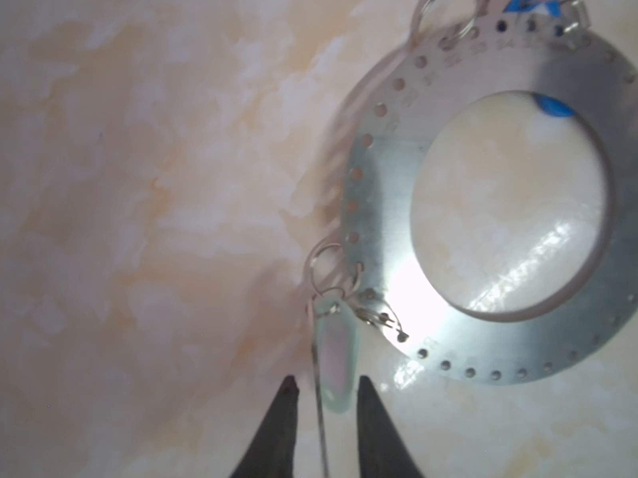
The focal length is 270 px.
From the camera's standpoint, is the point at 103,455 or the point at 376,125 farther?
the point at 103,455

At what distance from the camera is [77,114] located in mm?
121

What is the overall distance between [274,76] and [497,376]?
160mm

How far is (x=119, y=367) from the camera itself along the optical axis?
13.1 centimetres

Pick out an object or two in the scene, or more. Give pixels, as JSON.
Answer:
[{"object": "pale mint key", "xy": [335, 356]}]

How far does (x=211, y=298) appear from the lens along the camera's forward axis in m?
0.125

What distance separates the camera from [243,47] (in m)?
0.115

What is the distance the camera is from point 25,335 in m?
0.132

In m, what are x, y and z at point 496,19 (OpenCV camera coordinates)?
(0.073, -0.085, 0.108)

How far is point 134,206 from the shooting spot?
0.405 ft

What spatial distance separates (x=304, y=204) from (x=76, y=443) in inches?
6.18

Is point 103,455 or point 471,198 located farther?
point 103,455

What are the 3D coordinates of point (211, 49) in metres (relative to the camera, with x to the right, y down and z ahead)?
(-0.046, -0.076, 0.116)

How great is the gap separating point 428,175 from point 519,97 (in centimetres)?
4.8

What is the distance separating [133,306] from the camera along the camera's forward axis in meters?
0.128

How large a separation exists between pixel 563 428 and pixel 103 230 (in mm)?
228

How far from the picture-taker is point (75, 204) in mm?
125
